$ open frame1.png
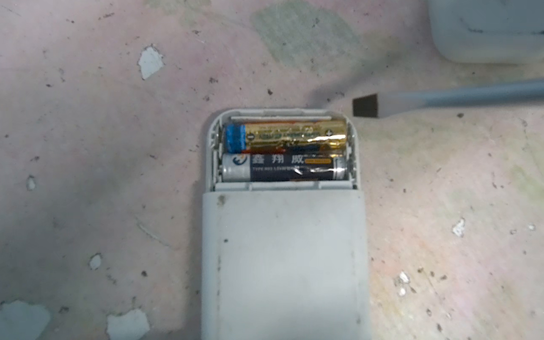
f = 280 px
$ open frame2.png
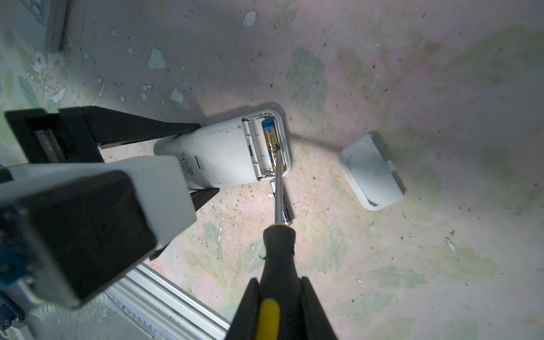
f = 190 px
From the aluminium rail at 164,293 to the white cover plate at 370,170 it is 32 cm.
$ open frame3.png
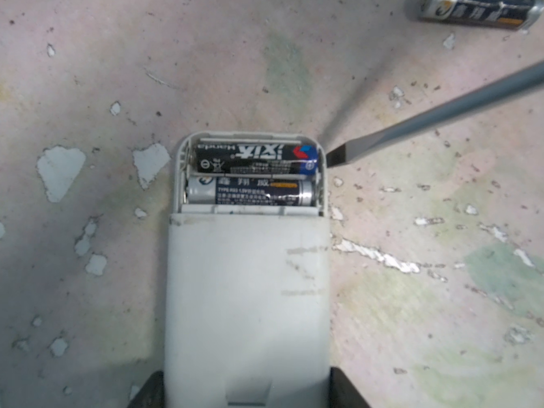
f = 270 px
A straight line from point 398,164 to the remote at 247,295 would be 8 cm long.
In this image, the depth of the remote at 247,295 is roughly 8 cm.
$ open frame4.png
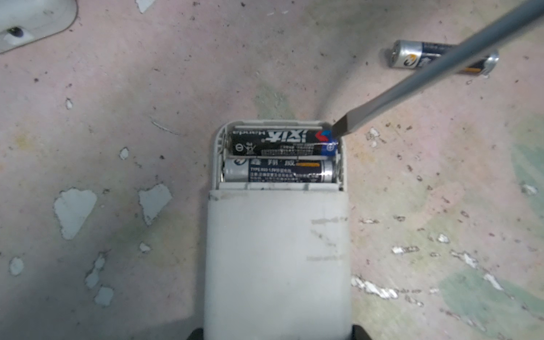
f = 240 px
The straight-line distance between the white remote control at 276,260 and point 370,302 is 5 cm.
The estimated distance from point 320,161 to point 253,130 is 3 cm.
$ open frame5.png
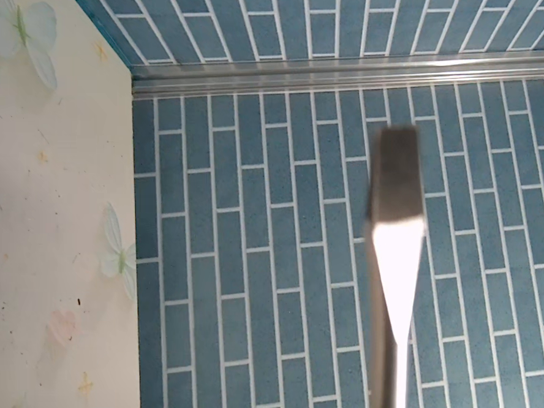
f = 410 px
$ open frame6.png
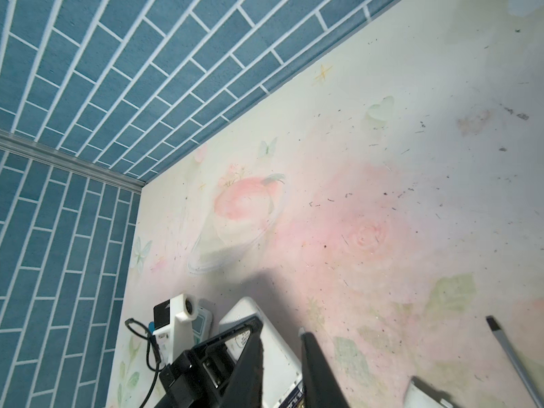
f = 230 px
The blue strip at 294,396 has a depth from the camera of 23 cm.
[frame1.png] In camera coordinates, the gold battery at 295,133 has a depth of 10 cm.
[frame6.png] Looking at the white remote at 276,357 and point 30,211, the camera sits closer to the white remote at 276,357.
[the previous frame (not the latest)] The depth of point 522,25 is 59 cm.
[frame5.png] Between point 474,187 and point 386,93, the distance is 21 cm.
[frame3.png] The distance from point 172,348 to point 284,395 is 4 cm.
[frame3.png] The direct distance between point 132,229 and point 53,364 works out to 5 cm.
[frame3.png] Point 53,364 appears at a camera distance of 9 cm.
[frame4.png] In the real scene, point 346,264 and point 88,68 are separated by 14 cm, point to point.
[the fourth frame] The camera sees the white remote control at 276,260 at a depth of 8 cm.
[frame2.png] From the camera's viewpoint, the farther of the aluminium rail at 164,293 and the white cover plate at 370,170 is the aluminium rail.
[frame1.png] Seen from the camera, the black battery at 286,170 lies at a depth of 10 cm.
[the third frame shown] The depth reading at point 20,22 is 11 cm.
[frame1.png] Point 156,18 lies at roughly 12 cm from the camera.
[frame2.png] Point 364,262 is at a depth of 18 cm.
